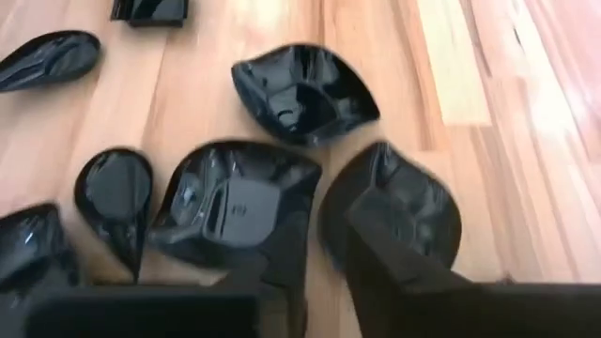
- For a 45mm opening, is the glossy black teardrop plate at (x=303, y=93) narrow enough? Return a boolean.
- False
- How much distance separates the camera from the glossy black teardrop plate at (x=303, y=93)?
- 21.7cm.
